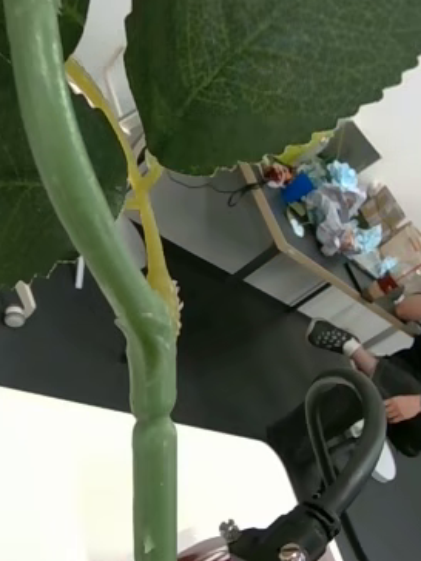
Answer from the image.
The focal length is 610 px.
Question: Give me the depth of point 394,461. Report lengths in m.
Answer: 3.591 m

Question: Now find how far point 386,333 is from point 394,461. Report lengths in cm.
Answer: 84.0 cm

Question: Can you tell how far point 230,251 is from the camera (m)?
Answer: 3.178 m

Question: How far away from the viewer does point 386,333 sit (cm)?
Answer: 402.2 cm

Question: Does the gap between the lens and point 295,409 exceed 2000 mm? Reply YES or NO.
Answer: YES

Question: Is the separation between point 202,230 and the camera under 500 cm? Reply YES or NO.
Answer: YES

